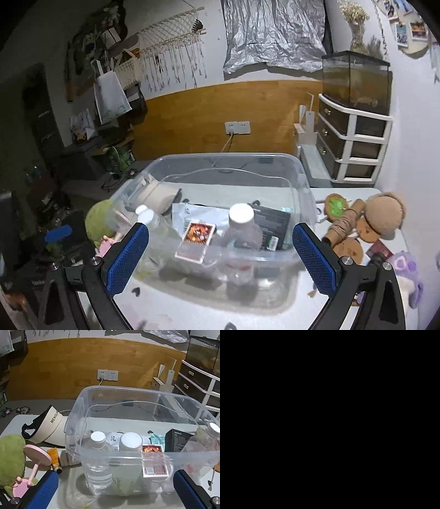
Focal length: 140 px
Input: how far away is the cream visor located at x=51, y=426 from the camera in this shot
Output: 17.5 inches
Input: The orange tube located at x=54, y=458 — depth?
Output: 15.9 inches
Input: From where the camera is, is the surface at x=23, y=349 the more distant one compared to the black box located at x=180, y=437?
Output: yes
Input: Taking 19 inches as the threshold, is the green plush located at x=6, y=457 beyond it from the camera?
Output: no
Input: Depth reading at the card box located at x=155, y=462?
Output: 7.9 inches
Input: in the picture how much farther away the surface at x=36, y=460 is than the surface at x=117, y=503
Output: 2.2 inches
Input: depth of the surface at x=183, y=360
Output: 30.7 inches
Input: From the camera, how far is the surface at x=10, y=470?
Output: 11.0 inches
